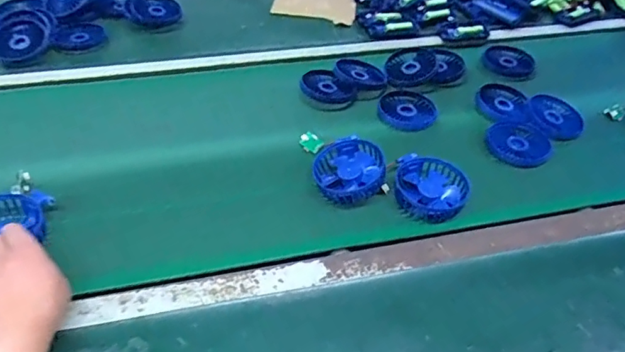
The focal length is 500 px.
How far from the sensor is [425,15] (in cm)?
95.5

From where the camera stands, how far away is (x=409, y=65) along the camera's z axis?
0.82 metres

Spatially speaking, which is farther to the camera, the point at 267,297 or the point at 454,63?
the point at 454,63

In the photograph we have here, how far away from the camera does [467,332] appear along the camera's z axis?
0.51m

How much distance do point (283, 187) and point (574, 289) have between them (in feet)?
1.21

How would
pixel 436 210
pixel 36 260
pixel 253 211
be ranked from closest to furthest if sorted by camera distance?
pixel 36 260, pixel 436 210, pixel 253 211

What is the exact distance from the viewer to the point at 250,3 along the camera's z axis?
97.3cm

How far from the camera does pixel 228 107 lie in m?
0.76

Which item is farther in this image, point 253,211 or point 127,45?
point 127,45

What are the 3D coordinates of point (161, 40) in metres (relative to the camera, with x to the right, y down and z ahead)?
(-0.257, -0.231, 0.861)

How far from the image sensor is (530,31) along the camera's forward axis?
0.93 m

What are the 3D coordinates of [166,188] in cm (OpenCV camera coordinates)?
(-20.5, 1.7, 70.2)

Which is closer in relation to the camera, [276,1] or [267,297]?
[267,297]

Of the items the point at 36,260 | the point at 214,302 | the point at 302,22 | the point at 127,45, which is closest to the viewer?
the point at 36,260

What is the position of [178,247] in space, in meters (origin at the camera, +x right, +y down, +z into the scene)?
(-0.180, 0.096, 0.670)

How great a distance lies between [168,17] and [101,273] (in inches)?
18.50

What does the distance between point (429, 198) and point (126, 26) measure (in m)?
0.59

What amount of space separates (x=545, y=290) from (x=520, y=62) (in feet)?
1.50

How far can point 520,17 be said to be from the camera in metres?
0.98

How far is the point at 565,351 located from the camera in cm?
50.3

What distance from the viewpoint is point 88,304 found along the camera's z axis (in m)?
0.49

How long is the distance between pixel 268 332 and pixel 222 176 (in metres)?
0.29

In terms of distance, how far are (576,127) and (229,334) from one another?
0.58 m
